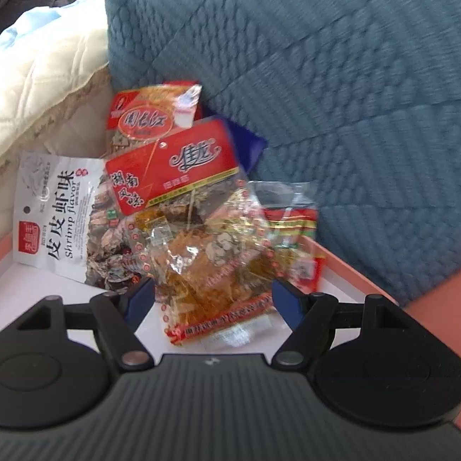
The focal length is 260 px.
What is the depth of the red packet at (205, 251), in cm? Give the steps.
Real size ≈ 13.3 cm
Edges: (160, 139), (235, 324)
Apparent size = sqrt((235 - 160)^2 + (324 - 139)^2) = 200 px
Distance = focal length * real size / apparent size = 260 * 13.3 / 200 = 17.3 cm
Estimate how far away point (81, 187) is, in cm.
20.1
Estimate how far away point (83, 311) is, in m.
0.08
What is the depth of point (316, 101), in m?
0.15
